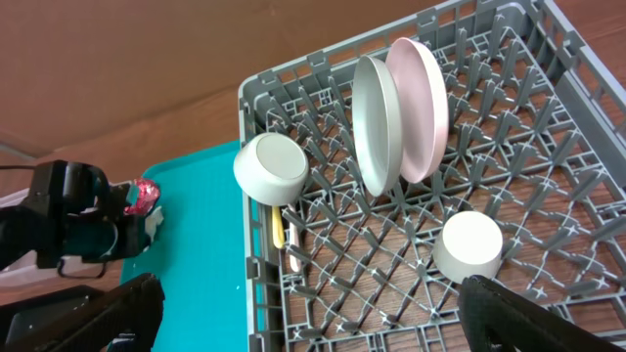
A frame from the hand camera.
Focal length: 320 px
* **the white cup near (270, 166) breadth:** 4.2 inches
